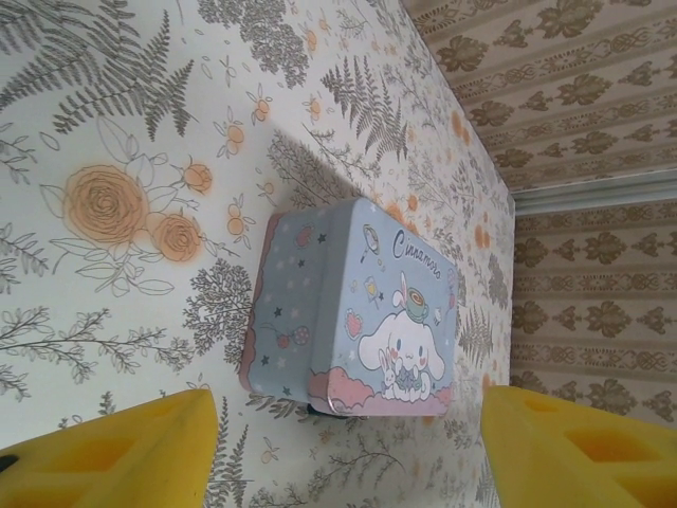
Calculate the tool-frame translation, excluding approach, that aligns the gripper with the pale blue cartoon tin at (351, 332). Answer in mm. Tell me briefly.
You'd move 3 mm to the right and 72 mm down.
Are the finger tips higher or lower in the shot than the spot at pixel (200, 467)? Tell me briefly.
The finger tips are higher in the shot.
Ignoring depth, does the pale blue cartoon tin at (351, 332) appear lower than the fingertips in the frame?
No.
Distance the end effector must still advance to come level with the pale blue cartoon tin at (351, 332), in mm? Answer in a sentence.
In the gripper's forward direction, the gap from the tips to the pale blue cartoon tin at (351, 332) measures 124 mm.
